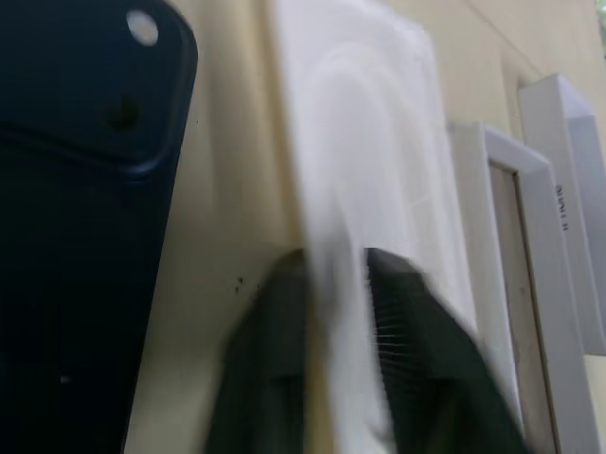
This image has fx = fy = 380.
Estimate depth: pixel (345, 172). Report lengths in mm. Leave out the unit. 115
From the viewpoint of this shot, is pixel (170, 29) under 130 mm away? True or false? True
What's the 3D distance pixel (100, 147) to pixel (170, 29)? Report lengths in mm. Leave out the unit. 35
Depth to pixel (142, 327), please. Report lengths in mm. Leave out the unit. 75
If you stretched a string from pixel (203, 139) straight to pixel (345, 172), how long would it be? Report lengths in mm. Leave out the unit. 43
